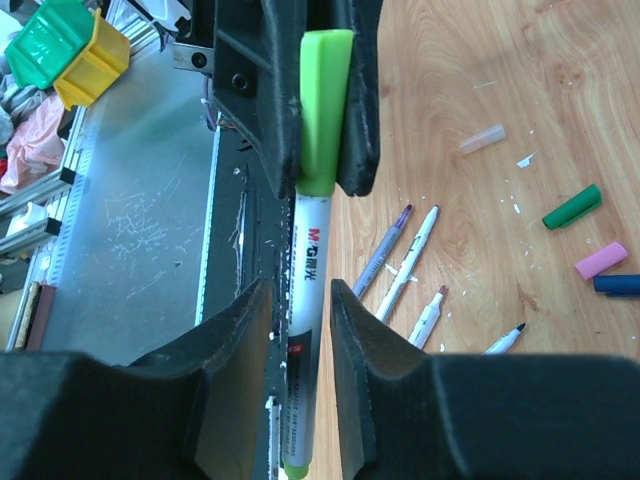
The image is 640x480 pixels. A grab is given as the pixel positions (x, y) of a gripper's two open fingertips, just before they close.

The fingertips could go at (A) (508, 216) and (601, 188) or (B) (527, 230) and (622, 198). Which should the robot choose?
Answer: B

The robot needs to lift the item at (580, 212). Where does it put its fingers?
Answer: [[535, 237], [609, 182]]

